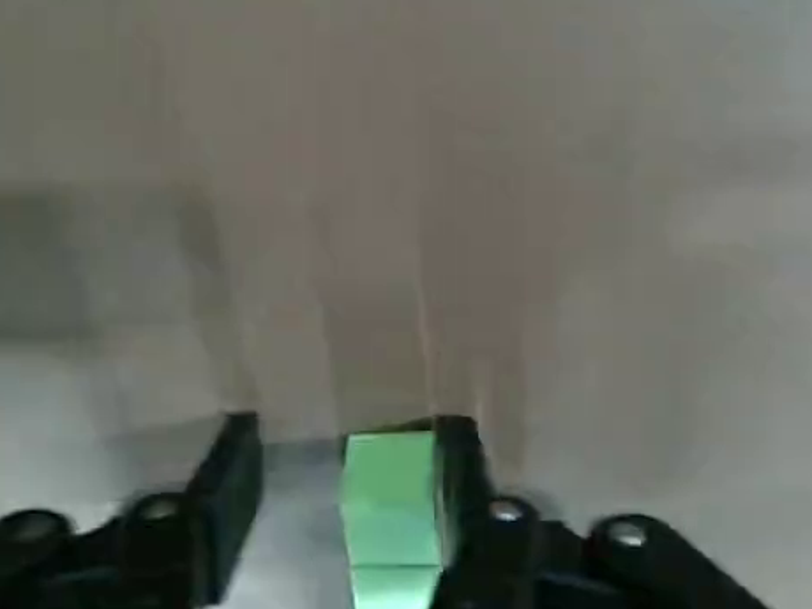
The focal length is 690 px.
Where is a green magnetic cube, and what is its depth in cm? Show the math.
Position in the image: (389, 470)
Opposite edges: (386, 435), (393, 565)
Size in the image = sqrt((393 - 386)**2 + (565 - 435)**2) = 130 px
True size ~ 2.6 cm
Depth = focal length * true size / size in the image = 690 * 2.6 / 130 = 13.8 cm
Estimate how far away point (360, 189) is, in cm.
13.1
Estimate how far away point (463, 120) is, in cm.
12.5
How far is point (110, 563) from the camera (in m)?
0.10
